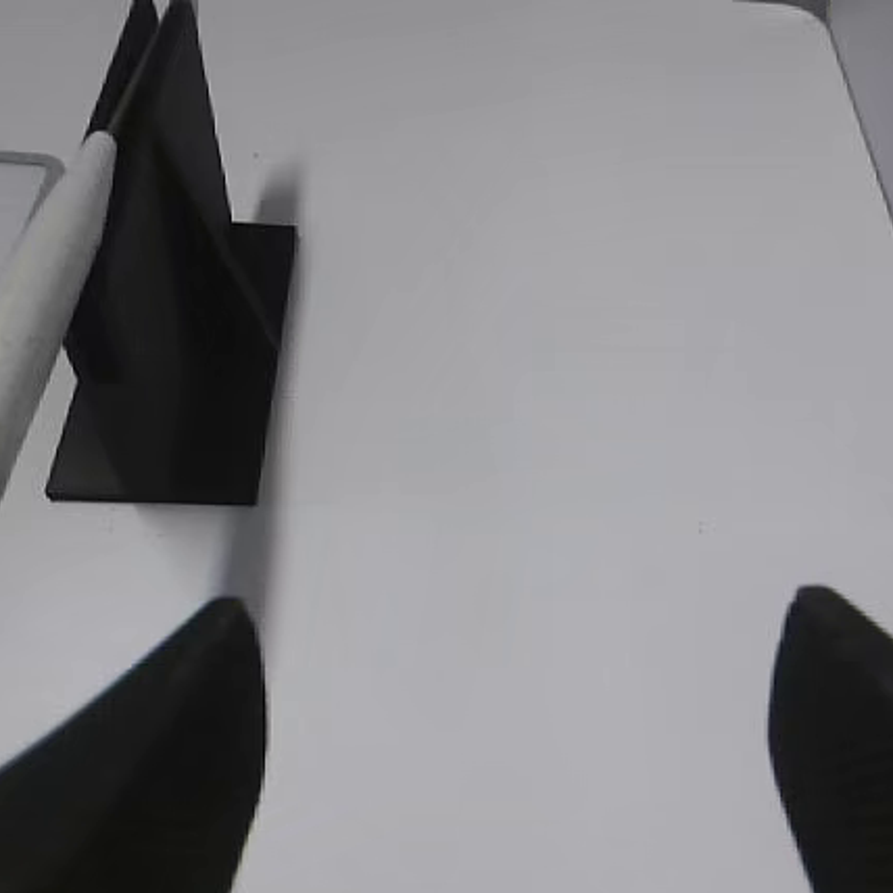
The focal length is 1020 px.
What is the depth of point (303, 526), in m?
0.396
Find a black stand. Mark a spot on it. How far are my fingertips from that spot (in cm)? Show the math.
Where the fingertips would meet: at (525, 677), depth ≈ 12.1 cm
Black stand: at (172, 345), depth ≈ 37.9 cm
Ahead = object depth - fingertip depth = 37.9 - 12.1 = 25.8 cm
Right of the fingertips ≈ -13.3 cm
Down from the fingertips ≈ -6.9 cm
Distance = √(ahead² + right² + down²) = √(25.8² + (-13.3)² + (-6.9)²) = 29.8 cm
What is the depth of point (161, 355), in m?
0.368
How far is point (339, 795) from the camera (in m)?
0.340
